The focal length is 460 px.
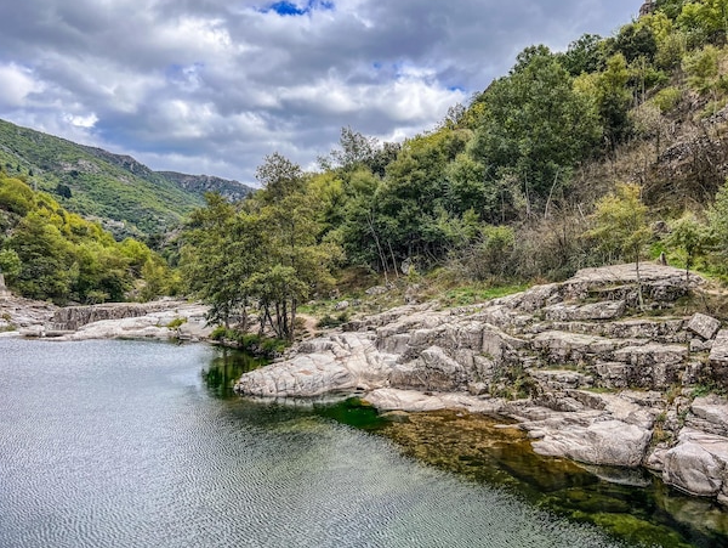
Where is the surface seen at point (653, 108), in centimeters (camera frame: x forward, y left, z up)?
(4582, -2850, 1626)

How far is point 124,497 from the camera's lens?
1665cm

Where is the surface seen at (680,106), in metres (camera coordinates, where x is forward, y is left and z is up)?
(44.78, -30.40, 16.12)

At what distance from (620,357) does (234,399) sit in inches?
850

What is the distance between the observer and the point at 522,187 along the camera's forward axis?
46501mm

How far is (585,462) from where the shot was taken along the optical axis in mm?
18288

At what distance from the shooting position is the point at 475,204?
163ft

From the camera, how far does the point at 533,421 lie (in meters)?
22.0

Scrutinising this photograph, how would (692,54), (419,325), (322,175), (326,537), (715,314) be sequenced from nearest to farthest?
1. (326,537)
2. (715,314)
3. (419,325)
4. (692,54)
5. (322,175)

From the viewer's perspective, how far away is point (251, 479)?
59.6 feet

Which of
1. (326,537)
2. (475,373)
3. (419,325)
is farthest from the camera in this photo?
(419,325)

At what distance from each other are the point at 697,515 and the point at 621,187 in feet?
58.5

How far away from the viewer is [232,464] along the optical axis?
63.9 feet

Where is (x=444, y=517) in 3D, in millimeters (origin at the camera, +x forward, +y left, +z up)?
(15116, -2619, -7886)

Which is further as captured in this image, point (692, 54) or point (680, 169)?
point (692, 54)

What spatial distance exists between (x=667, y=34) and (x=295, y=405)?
6842 centimetres

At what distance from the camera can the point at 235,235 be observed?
41582 millimetres

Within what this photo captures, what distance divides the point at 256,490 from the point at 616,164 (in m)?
40.8

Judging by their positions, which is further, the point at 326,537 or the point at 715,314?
the point at 715,314

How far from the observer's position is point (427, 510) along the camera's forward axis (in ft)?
50.8

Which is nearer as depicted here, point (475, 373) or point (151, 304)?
point (475, 373)

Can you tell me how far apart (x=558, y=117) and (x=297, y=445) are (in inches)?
1513

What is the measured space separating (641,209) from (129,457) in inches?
1106
